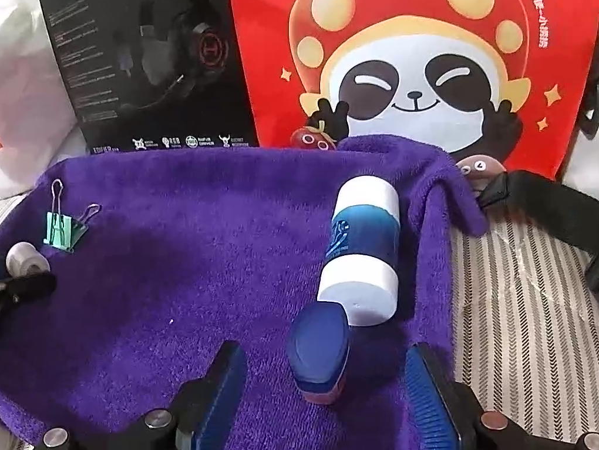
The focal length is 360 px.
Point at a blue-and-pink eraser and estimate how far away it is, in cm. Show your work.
Location: (321, 353)
Edge pixels: (286, 349), (348, 355)
Apparent span = √((348 - 286)² + (355 - 349)²) = 62 px
Actual span ≈ 2.3 cm
Distance = focal length × actual span / apparent span = 360 × 2.3 / 62 = 13.4 cm
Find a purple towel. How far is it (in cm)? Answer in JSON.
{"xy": [214, 269], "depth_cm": 20.4}
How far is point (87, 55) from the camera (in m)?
0.234
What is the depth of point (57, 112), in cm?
27.9
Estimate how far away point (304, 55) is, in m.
0.201
